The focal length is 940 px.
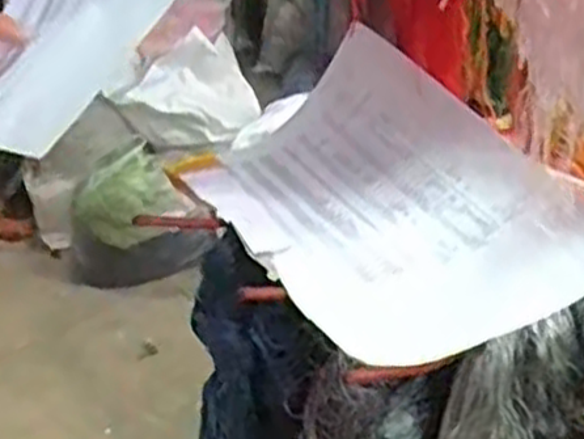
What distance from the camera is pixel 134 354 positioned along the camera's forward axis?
2180 mm

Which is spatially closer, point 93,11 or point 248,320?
point 248,320

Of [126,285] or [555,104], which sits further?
[126,285]

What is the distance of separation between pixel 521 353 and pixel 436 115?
0.183m

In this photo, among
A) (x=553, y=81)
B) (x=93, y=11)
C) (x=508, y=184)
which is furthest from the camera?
(x=93, y=11)

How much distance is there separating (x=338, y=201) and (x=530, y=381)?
0.623ft

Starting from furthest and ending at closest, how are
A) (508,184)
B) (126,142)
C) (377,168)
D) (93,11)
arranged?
(126,142) > (93,11) > (377,168) > (508,184)

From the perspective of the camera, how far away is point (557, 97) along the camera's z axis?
547mm

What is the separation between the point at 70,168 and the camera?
2470mm

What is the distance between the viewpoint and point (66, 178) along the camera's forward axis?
2474mm

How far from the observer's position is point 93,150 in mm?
2443

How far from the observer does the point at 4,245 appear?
2.682 metres

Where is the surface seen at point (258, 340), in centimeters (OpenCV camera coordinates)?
(-2.4, 8.5, 67.3)

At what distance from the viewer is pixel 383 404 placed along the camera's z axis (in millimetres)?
612

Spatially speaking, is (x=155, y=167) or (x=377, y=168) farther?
(x=155, y=167)

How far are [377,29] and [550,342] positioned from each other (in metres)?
0.259

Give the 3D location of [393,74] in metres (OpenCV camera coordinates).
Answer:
(0.074, -0.106, 0.683)

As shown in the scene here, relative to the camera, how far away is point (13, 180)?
8.649ft

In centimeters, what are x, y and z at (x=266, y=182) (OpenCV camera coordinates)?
(-1.8, -2.7, 68.6)

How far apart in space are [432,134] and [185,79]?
6.973 ft

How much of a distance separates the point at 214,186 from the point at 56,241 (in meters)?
1.914

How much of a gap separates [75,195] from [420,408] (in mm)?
1976

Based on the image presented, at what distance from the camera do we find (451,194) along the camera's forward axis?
0.654 metres
